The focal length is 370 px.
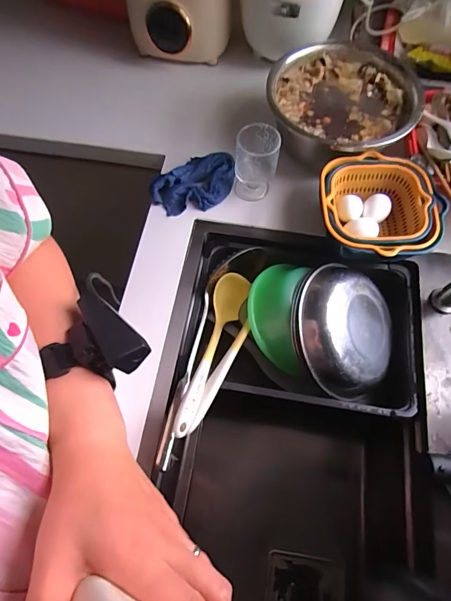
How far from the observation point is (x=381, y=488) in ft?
2.698

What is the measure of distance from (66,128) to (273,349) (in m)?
0.804

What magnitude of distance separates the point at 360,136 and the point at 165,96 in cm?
46.5

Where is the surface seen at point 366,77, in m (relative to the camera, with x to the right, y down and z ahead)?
(0.257, -0.405, 0.687)

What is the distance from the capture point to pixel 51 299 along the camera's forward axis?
1.028ft

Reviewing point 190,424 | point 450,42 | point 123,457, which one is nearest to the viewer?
point 123,457

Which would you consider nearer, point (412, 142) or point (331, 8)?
point (412, 142)

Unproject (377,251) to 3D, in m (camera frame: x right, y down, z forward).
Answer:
(0.217, -0.070, 0.538)

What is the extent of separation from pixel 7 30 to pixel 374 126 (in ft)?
2.815

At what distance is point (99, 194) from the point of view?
0.828 meters

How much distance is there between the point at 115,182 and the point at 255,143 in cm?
34.5

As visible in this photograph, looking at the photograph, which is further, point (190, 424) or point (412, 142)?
point (412, 142)

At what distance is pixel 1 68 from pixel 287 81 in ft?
2.364

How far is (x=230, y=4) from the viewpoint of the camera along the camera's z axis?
2.415 ft

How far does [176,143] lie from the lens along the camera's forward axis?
918 mm

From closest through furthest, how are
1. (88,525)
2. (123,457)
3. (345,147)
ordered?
(88,525), (123,457), (345,147)

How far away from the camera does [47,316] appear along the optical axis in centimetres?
30.3

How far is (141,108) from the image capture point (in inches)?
35.00

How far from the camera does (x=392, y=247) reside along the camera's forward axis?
0.539 meters

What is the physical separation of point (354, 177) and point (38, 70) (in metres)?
0.822

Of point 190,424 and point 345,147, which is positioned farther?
point 345,147

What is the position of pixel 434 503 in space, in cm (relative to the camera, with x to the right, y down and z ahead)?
(34.1, 33.3, 60.8)

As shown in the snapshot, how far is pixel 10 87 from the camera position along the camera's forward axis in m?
0.930
